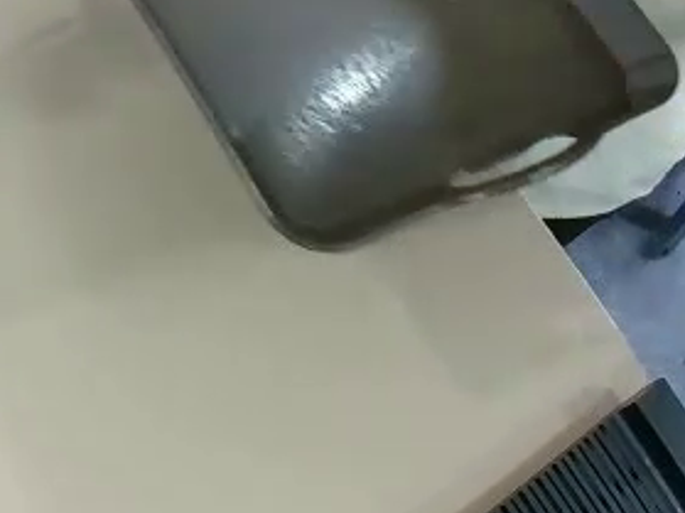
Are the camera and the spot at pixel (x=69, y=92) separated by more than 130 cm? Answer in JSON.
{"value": false}
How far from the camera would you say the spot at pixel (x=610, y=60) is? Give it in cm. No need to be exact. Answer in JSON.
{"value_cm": 52}
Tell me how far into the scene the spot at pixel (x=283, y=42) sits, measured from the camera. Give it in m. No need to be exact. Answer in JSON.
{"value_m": 0.47}
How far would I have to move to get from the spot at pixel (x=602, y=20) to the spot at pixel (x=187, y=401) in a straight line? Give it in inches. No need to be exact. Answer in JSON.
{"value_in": 14}
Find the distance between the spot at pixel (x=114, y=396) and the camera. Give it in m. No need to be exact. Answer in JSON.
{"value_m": 0.56}
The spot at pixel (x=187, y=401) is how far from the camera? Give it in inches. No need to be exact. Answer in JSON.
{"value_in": 23}
